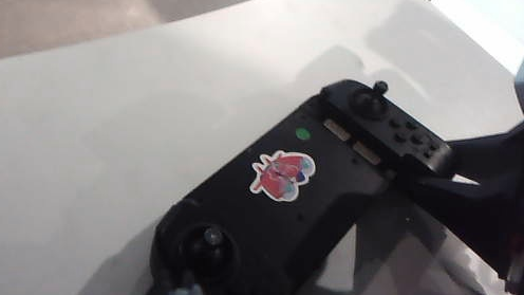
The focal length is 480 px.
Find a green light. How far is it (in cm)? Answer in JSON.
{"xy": [303, 134], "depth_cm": 32.8}
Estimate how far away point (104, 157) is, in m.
0.313
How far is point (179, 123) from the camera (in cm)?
34.4
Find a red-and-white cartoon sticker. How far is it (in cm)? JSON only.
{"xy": [282, 171], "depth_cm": 30.3}
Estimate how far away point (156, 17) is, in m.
1.468
